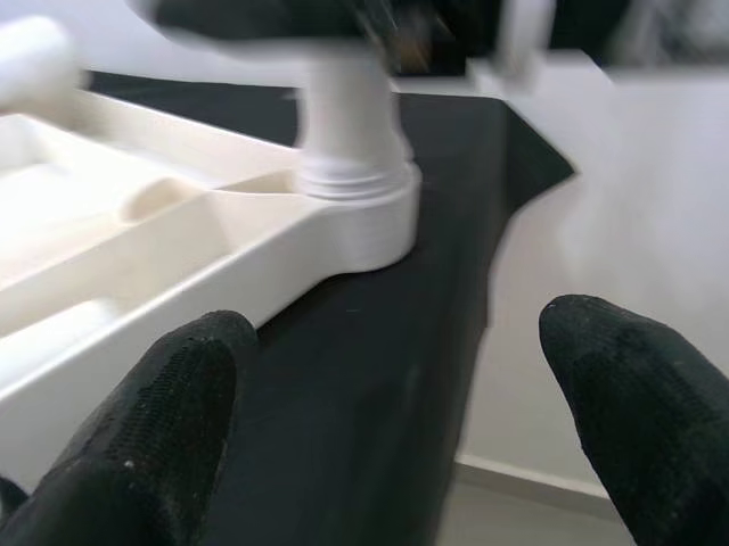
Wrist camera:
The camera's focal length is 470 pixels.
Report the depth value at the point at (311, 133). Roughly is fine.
That's 8 in.

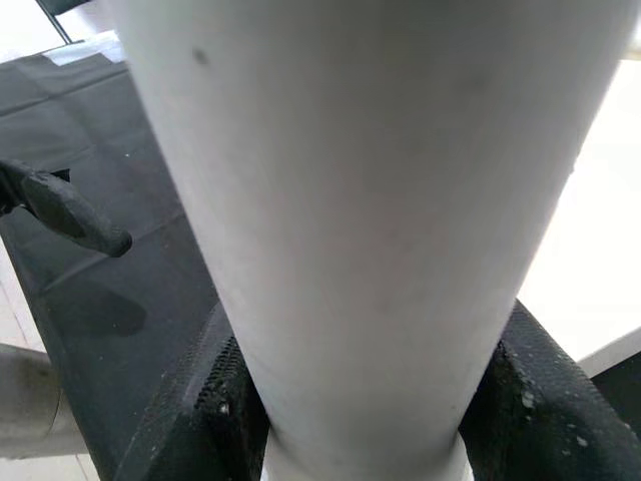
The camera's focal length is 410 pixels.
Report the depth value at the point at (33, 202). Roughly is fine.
That's 8 in.

